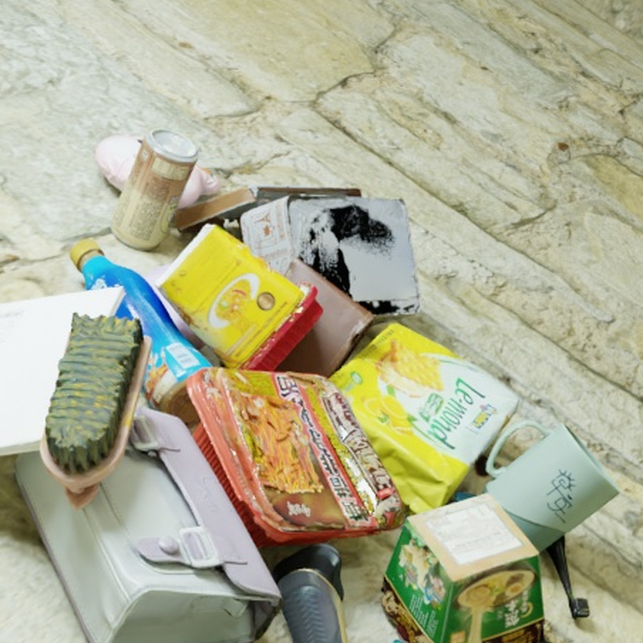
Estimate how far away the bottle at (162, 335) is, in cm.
119.9
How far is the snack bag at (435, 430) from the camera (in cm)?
126.8
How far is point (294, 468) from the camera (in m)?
1.053
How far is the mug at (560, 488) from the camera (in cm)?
121.6
